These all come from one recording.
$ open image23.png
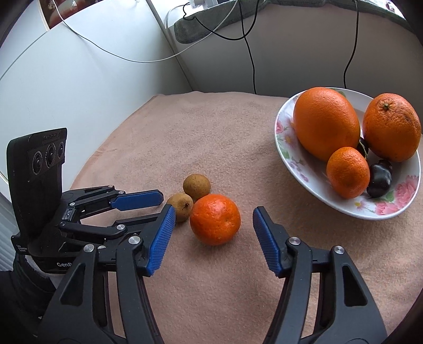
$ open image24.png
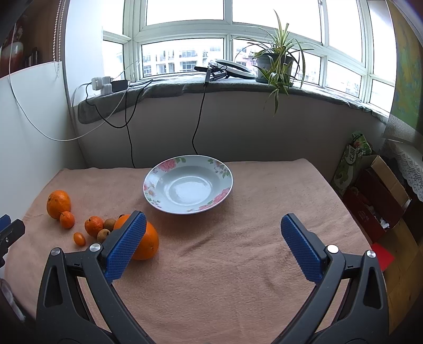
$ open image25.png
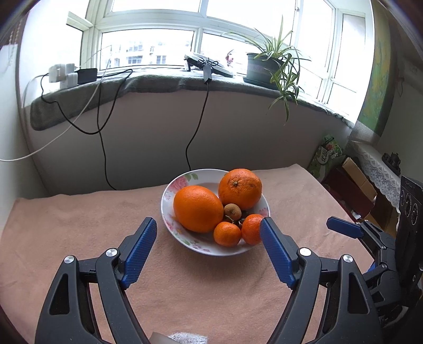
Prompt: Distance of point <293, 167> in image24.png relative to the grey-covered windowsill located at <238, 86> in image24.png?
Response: 0.285 m

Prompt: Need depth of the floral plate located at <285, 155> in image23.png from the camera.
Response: About 0.125 m.

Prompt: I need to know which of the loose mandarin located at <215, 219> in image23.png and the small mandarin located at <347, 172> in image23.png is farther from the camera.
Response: The loose mandarin is the farther one.

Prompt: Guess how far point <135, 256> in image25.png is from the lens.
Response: Approximately 0.075 m.

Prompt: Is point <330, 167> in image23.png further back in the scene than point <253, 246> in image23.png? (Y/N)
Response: N

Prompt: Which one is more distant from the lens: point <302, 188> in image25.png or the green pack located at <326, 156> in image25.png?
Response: Probably the green pack located at <326, 156> in image25.png.

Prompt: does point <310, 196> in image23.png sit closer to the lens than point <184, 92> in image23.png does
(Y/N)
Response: Y

